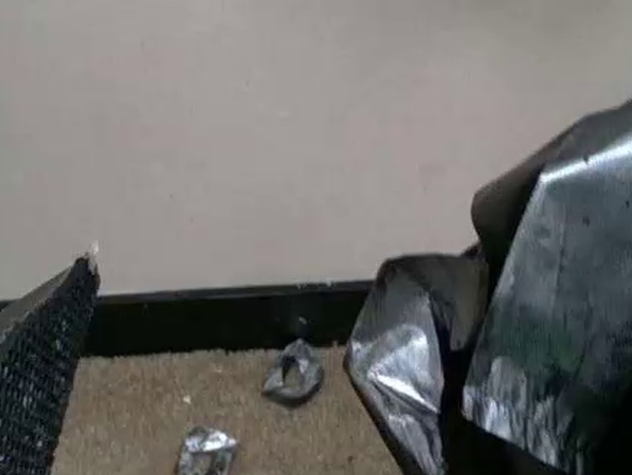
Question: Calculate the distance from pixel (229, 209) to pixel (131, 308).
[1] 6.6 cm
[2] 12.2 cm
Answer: 2

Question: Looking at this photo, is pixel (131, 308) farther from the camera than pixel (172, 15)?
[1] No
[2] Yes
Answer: 2

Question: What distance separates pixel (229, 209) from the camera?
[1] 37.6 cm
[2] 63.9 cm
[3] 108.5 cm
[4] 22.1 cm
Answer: 2

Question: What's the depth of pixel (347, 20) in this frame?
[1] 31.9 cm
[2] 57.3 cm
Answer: 2

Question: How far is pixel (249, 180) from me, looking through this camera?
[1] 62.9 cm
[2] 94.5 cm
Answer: 1

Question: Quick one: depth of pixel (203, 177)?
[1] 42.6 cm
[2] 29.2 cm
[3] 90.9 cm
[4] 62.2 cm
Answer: 4

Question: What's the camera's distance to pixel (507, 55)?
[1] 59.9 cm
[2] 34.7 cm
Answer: 1

